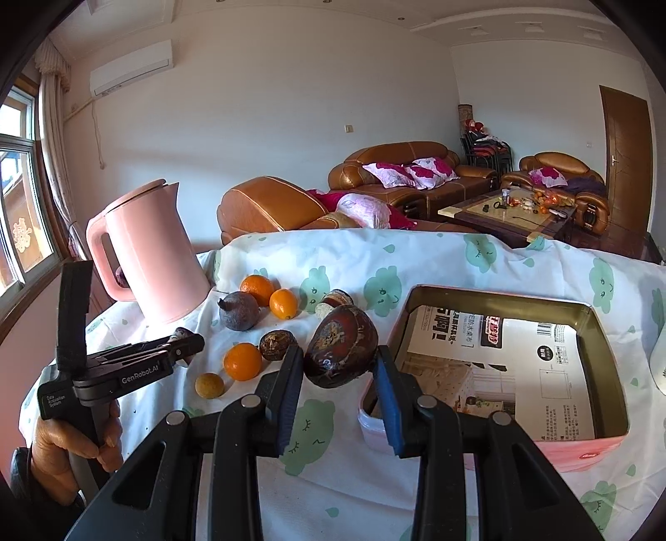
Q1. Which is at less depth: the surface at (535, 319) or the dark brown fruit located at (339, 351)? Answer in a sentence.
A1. I'd say the dark brown fruit located at (339, 351).

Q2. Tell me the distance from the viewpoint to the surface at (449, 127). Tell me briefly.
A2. Estimated at 3.29 metres.

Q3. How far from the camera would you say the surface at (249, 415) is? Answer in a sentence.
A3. It's roughly 0.07 metres from the lens.

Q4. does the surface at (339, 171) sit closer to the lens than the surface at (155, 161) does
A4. no

